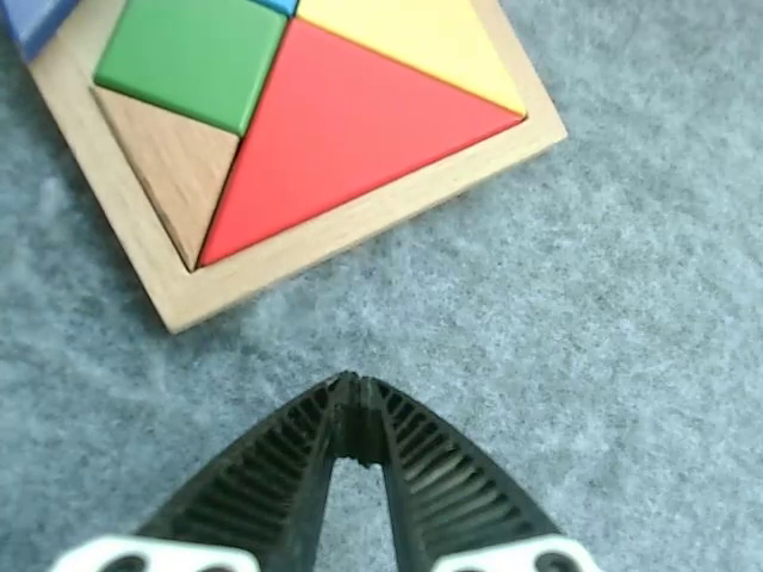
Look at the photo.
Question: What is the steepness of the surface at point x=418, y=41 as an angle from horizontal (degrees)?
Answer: 0 deg

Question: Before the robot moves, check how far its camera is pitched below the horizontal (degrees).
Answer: 73 deg

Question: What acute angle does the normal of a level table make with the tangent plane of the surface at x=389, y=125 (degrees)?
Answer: 89 deg

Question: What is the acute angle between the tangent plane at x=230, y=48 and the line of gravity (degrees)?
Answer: 88 deg

